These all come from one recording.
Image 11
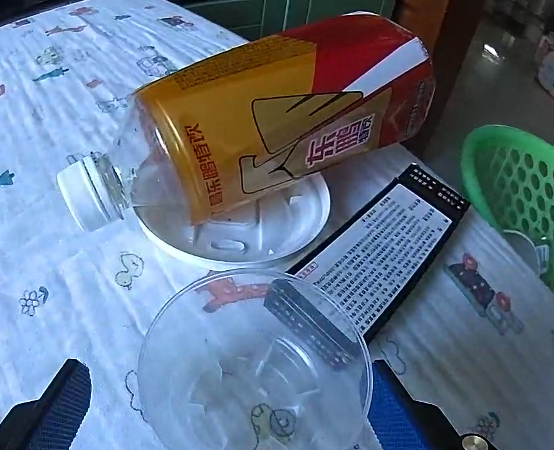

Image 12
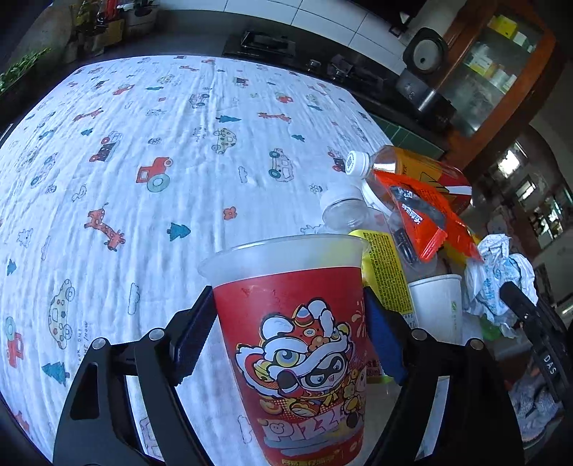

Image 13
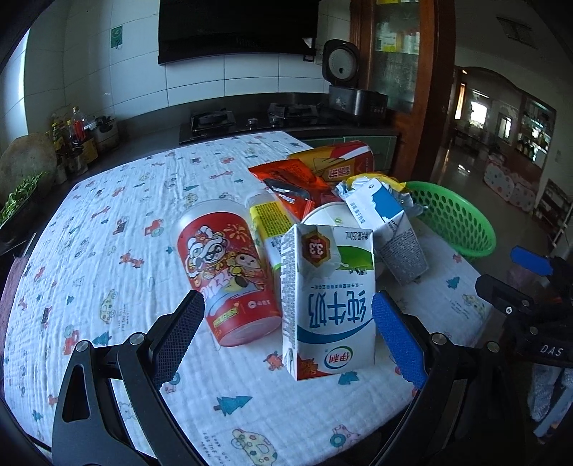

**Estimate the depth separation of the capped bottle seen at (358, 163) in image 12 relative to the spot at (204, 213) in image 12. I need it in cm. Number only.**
5

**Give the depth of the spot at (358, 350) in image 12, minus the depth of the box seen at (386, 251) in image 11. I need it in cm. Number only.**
-9

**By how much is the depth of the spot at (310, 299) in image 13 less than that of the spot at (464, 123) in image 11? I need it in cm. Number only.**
183

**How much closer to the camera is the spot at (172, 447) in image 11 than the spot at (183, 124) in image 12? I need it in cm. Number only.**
11

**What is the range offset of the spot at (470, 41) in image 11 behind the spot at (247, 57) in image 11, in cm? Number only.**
89

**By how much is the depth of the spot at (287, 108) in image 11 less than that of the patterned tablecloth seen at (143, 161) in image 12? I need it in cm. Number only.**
3

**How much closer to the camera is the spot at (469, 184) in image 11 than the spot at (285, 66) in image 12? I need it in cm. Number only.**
26

